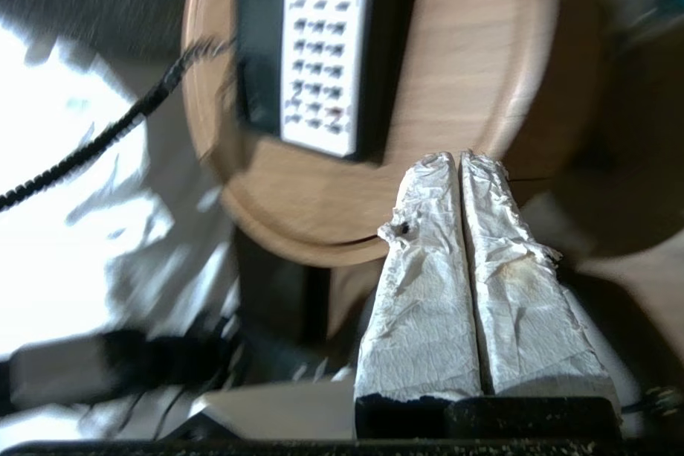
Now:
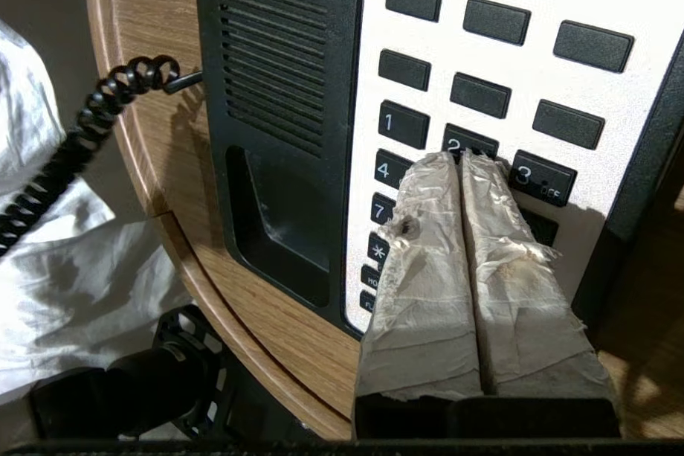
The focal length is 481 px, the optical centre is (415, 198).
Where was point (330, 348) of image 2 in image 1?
[309, 196]
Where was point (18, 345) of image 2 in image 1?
hidden
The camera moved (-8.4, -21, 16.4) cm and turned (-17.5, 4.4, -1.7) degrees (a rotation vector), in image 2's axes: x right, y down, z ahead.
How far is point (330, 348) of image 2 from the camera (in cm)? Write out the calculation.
Same point in image 1: (309, 196)
Lens distortion: small
With the camera's turn undone = (309, 196) rotated by (17.5, -4.4, 1.7) degrees = (265, 38)
Disparity in y = 38 − 348 = -310 px
Pixels from centre = 38 − 198 = -160 px
Depth = (focal length × move down − pixels from centre × move ahead) ÷ disparity = (481 × (-21) − (-160) × 16.4) ÷ (-310) = (-10101 − (-2624)) ÷ (-310) = -7477 ÷ (-310) = 24.1 cm
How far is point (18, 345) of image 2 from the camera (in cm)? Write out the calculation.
Same point in image 1: hidden, so can't triangulate
Depth ≈ 59.6 cm
